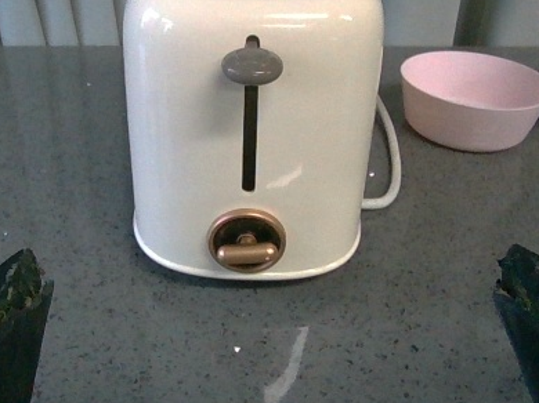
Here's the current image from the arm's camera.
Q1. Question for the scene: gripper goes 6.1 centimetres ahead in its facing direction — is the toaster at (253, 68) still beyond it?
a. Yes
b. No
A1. a

